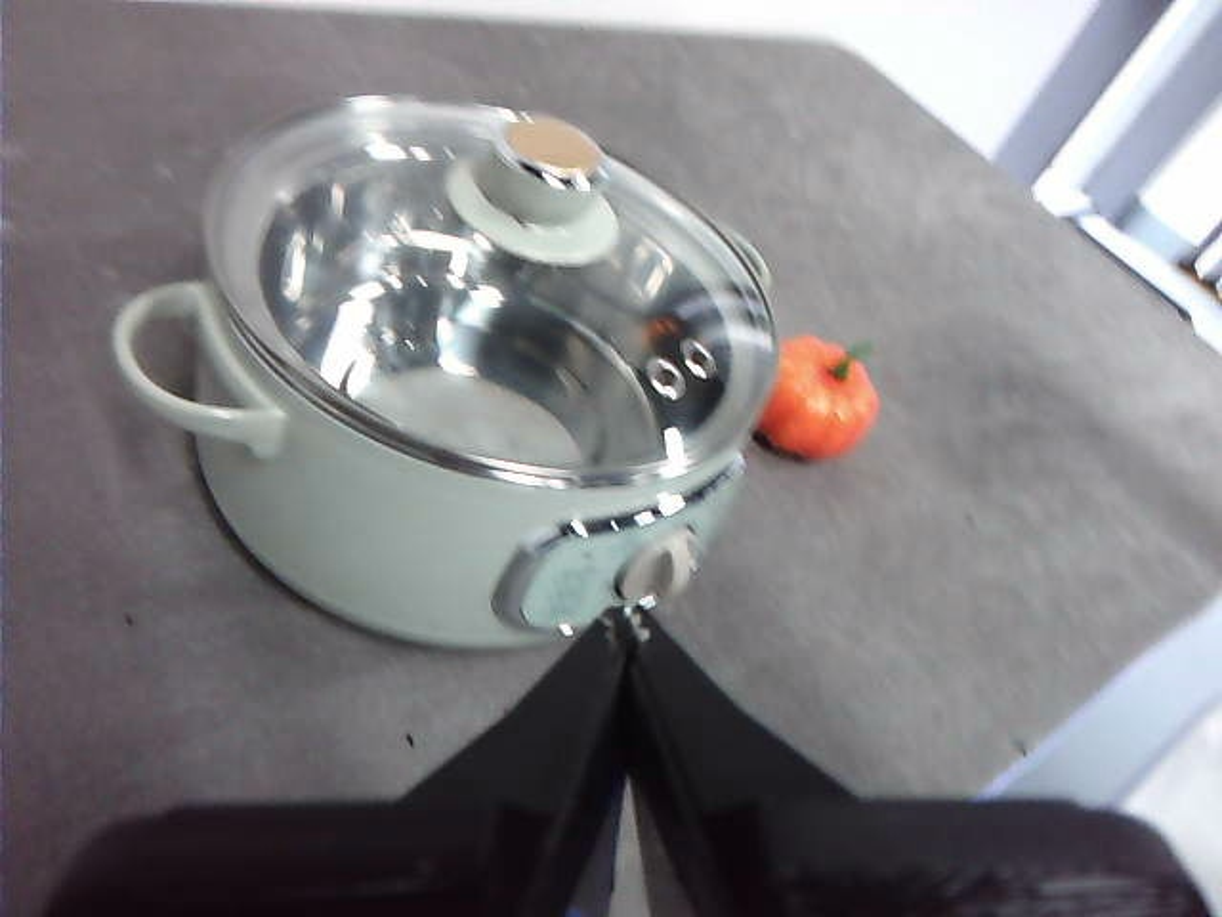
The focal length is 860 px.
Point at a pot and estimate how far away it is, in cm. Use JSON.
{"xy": [485, 363], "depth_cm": 49.5}
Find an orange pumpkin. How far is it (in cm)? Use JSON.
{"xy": [821, 411], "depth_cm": 52.5}
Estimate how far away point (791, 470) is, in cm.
54.9
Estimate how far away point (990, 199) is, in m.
0.95
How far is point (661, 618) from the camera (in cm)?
44.2
